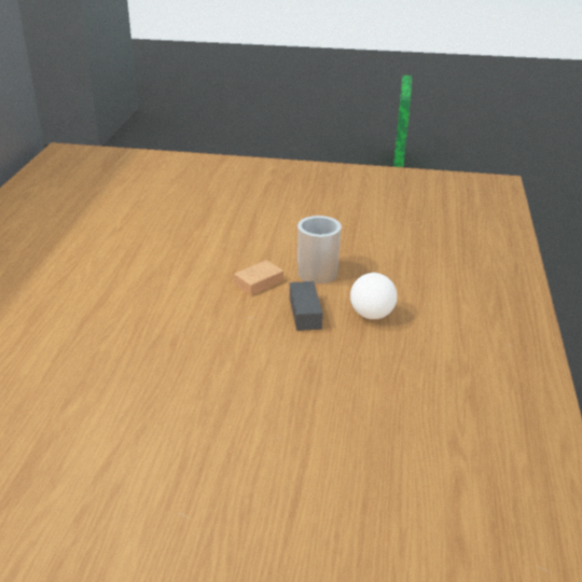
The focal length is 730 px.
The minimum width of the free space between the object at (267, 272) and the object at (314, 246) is 2.4 centimetres.
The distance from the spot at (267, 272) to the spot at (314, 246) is 7.3 centimetres.
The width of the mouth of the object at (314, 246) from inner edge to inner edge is 4.8 centimetres.
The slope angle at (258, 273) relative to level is 0 degrees.
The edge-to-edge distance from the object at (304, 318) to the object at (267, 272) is 3.6 centimetres.
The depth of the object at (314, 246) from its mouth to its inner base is 6.7 centimetres.
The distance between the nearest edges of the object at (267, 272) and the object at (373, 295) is 10.7 centimetres.
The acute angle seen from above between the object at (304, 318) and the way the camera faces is 8 degrees.
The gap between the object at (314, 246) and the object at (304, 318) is 3.2 centimetres.
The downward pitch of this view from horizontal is 33 degrees.
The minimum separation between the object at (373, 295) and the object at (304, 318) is 3.9 centimetres.
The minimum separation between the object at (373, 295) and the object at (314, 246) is 6.2 centimetres.
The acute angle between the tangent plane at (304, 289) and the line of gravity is 90 degrees.
